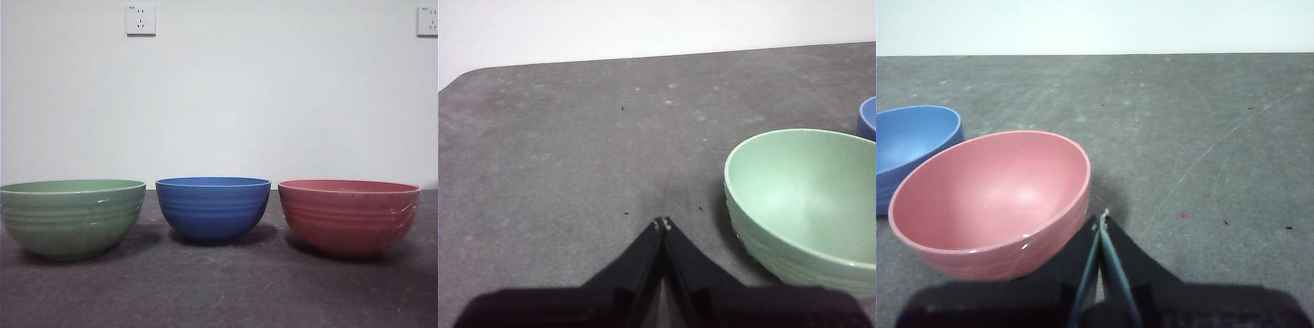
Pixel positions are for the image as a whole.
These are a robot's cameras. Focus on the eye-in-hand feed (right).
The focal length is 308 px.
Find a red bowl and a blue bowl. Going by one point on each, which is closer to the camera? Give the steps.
Red bowl: at (993, 206), depth ≈ 28.6 cm
Blue bowl: at (910, 146), depth ≈ 38.2 cm
Depths: 28.6 < 38.2
Answer: red bowl
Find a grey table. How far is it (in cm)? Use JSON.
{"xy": [1184, 123], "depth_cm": 44.7}
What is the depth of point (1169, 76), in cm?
60.9
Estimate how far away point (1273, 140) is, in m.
0.394
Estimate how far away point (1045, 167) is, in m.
0.290
